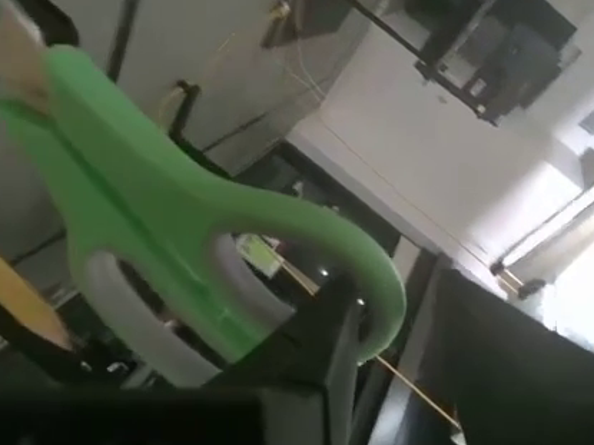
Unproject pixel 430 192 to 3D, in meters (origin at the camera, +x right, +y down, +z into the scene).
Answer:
(1.268, -0.286, 4.290)

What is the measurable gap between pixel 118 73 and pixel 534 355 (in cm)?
213.3

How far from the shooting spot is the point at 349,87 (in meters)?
4.370

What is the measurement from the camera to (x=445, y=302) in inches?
3.46

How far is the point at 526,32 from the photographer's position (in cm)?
265.7

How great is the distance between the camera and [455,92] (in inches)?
110.58

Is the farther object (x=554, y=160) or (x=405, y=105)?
(x=405, y=105)

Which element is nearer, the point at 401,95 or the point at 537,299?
the point at 537,299

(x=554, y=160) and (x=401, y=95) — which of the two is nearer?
(x=554, y=160)

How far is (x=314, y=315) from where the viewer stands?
3.10 inches

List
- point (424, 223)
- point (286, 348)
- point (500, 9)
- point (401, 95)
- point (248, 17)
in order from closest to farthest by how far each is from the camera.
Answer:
point (286, 348)
point (248, 17)
point (500, 9)
point (401, 95)
point (424, 223)

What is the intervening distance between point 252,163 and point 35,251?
249.7 cm

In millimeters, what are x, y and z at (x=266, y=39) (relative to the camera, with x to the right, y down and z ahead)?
(-178, -1140, 2889)

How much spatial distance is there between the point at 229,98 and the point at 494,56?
1.714m

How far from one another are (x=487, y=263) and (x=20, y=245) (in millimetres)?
3621

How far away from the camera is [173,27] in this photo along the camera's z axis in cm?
202.1

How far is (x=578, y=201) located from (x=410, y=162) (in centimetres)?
151.9

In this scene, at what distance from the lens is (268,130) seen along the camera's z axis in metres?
4.327

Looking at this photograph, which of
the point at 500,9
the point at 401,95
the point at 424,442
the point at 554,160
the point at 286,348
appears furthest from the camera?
the point at 401,95

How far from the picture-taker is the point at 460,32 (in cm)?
266.6

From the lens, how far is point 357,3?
3229mm

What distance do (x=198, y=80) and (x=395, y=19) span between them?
176.8cm

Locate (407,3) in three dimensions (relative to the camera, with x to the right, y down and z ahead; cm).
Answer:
(83.3, -164.6, 337.7)
